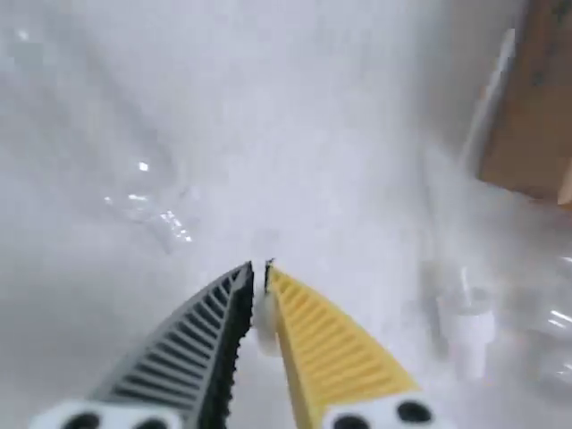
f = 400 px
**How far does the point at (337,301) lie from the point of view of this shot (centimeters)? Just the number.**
18.6

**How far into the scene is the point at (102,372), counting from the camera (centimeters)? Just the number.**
19.0

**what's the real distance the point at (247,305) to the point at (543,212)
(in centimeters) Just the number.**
14.0

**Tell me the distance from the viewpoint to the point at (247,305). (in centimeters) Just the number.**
12.1

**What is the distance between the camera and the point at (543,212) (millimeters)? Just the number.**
178

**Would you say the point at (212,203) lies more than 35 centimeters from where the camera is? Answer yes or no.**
no

